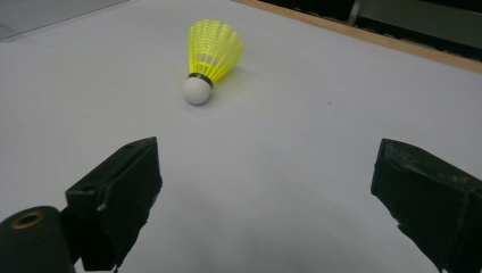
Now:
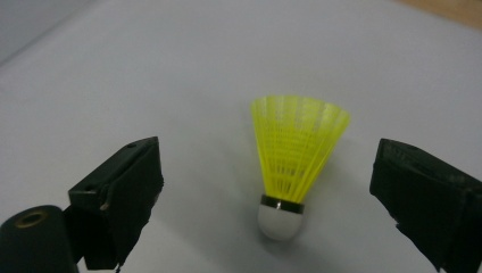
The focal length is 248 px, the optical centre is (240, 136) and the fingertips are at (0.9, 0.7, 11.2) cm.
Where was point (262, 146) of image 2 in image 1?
[193, 47]
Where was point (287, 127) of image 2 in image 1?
[210, 36]
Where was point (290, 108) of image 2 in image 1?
[214, 25]
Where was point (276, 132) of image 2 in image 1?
[204, 38]
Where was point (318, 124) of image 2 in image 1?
[227, 40]
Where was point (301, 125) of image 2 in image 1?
[219, 37]
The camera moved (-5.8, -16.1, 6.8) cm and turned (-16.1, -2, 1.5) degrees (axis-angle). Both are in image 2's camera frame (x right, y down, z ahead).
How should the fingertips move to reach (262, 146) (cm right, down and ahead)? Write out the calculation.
In image 1: (193, 47)
Lens distortion: small
Without the rotation = (193, 47) rotated by (16.1, 2, -1.5) degrees = (192, -41)
Shift in y = -41 - 146 = -187 px
Pixels from centre = -41 - 136 = -177 px
Depth = (focal length * move down - pixels from centre * move ahead) / shift = (248 * (-16.1) - (-177) * 6.8) / (-187) = (-3992.8 - (-1203.6)) / (-187) = -2789.2 / (-187) = 14.9 cm
Right of the camera = (x - centre x) * depth / focal length = (262 - 240) * 14.9 / 248 = 1.3 cm
Down from the camera = (y - centre y) * depth / focal length = (146 - 136) * 14.9 / 248 = 0.6 cm
From the fingertips = (right, down, depth) - fingertips = (1.3, 0.6, 14.9) - (0.9, 0.7, 11.2) = (0.4, -0.1, 3.7) cm
If I closed now, would that point be between the fingertips? no
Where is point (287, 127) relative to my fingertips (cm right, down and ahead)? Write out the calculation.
In image 1: (210, 36)
Lens distortion: small
Without the rotation = (210, 36) rotated by (16.1, 2, -1.5) degrees = (210, -57)
Shift in y = -57 - 127 = -184 px
Pixels from centre = -57 - 136 = -193 px
Depth = (focal length * move down - pixels from centre * move ahead) / shift = (248 * (-16.1) - (-193) * 6.8) / (-184) = (-3992.8 - (-1312.4)) / (-184) = -2680.4 / (-184) = 14.6 cm
Right of the camera = (x - centre x) * depth / focal length = (287 - 240) * 14.6 / 248 = 2.8 cm
Down from the camera = (y - centre y) * depth / focal length = (127 - 136) * 14.6 / 248 = -0.5 cm
From the fingertips = (right, down, depth) - fingertips = (2.8, -0.5, 14.6) - (0.9, 0.7, 11.2) = (1.9, -1.2, 3.4) cm
If I closed now, would that point be between the fingertips? no
